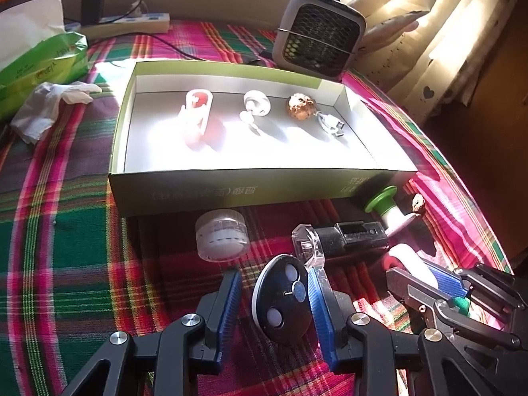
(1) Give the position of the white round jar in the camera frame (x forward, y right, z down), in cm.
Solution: (11.3, -2.4, 1.2)
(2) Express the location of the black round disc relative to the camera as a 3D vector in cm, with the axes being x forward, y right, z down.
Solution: (10.9, 0.4, 4.4)
